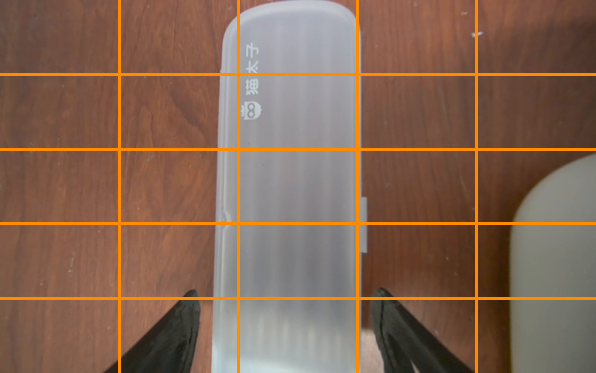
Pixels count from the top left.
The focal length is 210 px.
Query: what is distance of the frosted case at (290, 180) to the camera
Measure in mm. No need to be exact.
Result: 114 millimeters.
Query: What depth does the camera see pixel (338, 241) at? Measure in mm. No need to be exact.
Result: 111 millimeters.
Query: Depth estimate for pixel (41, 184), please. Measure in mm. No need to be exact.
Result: 140 millimeters.
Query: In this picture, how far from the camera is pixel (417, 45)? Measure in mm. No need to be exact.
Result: 119 millimeters.
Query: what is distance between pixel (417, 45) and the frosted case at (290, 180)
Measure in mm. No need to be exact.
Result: 102 millimeters.
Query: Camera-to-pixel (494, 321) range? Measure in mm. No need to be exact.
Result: 106 millimeters.
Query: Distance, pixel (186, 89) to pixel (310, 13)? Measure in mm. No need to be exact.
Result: 86 millimeters.
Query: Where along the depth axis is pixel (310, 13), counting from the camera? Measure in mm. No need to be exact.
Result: 118 millimeters.
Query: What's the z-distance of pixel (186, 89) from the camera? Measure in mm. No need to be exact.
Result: 133 millimeters.
